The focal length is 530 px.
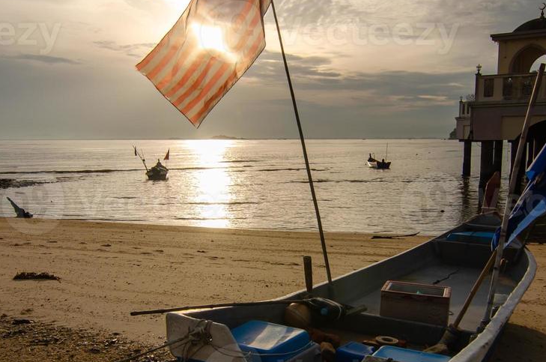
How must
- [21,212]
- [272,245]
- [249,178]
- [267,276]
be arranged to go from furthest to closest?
1. [249,178]
2. [21,212]
3. [272,245]
4. [267,276]

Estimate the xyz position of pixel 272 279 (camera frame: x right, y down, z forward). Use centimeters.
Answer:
(-1, 201, 1055)

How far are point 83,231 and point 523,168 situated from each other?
39.4m

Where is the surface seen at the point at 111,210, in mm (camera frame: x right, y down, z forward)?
(-9877, 1883, 32726)

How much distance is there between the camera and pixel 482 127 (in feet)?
79.4

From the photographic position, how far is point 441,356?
4266 mm

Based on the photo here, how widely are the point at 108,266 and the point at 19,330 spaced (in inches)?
172

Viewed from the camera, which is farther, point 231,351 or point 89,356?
point 89,356

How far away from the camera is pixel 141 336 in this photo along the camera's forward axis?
7.18m

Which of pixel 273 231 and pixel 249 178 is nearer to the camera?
pixel 273 231

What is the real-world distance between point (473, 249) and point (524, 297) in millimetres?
1445

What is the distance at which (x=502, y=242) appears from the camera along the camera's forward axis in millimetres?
4957

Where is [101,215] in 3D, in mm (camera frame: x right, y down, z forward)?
(-9516, 2002, 29723)

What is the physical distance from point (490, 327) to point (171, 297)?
19.9ft

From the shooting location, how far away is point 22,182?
188 feet

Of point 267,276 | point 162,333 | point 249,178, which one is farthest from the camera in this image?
point 249,178

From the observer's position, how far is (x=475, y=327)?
6081 mm

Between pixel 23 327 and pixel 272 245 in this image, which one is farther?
pixel 272 245

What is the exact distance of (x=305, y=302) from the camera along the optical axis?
561 cm

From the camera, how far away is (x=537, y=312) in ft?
27.2

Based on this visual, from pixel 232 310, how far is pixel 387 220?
21787mm

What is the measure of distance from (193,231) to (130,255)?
518 centimetres

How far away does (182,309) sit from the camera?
4.72 metres
